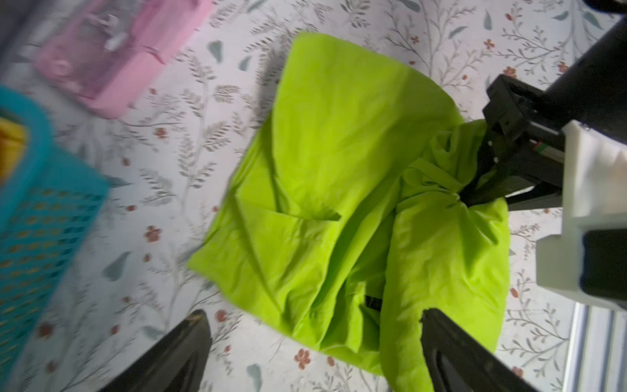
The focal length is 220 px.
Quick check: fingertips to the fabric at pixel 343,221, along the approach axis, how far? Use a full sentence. Depth-wise, along the approach, the fabric at pixel 343,221 lies in front of the fingers by 13.2 centimetres.
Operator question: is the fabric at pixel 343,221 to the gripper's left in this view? no
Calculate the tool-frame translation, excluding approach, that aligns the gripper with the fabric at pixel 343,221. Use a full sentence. The alignment correction needed for the fabric at pixel 343,221 in the gripper frame is 3.1 centimetres right and 3.9 centimetres down.
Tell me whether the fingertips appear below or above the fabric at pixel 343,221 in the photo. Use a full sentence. The fingertips appear below the fabric at pixel 343,221 in the photo.
